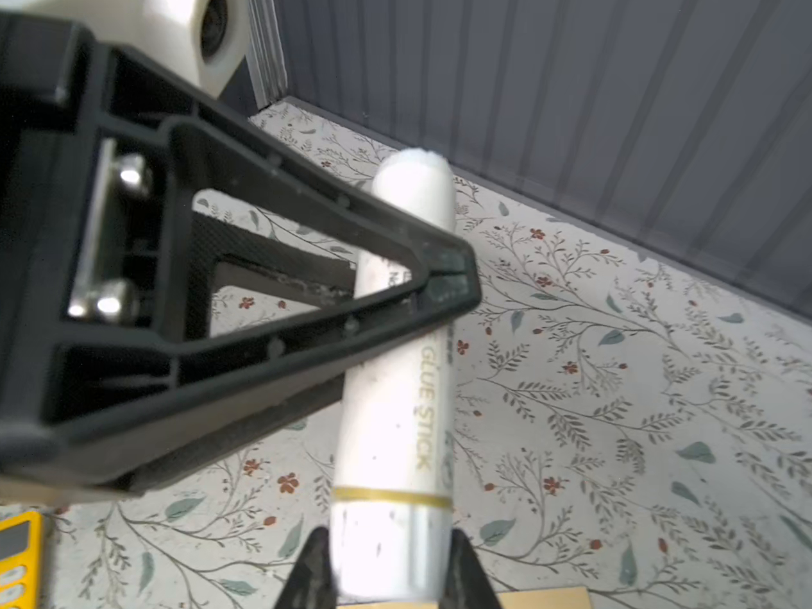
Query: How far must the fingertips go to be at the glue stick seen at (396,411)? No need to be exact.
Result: 3 centimetres
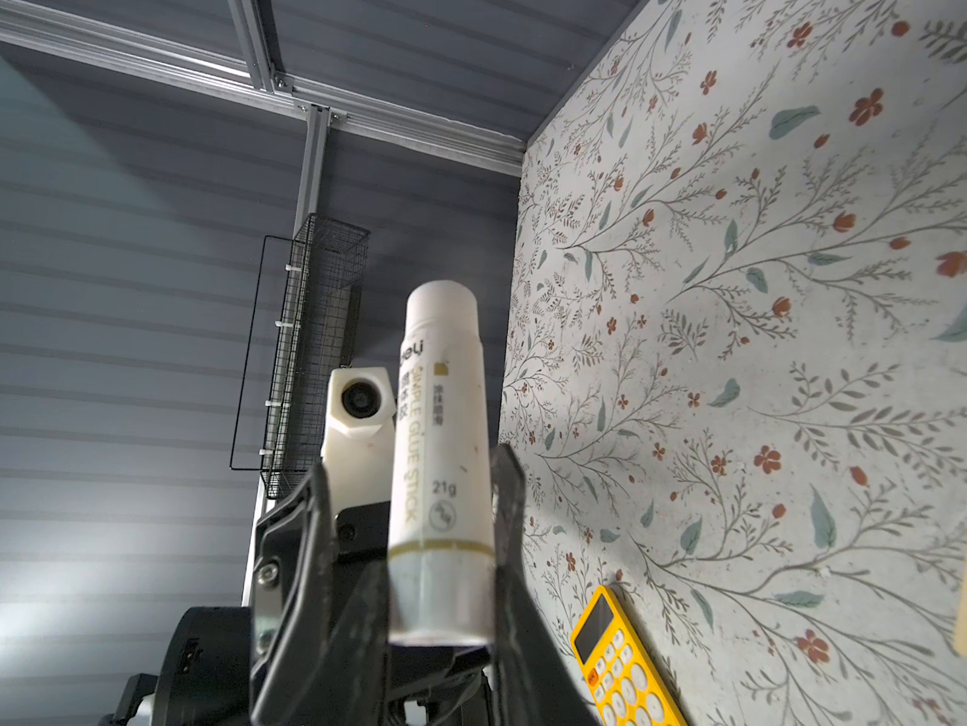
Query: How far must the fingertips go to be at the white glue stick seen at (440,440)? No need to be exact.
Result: 3 centimetres
